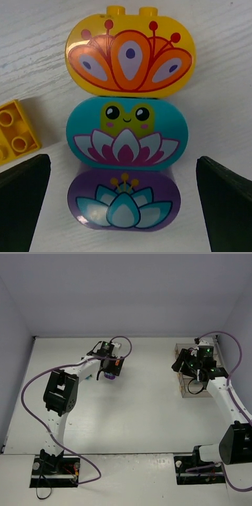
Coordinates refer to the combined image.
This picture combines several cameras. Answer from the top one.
Prompt: from the fingertips, is the teal brick at 126,134 under 1.2 centimetres away
Response: No.

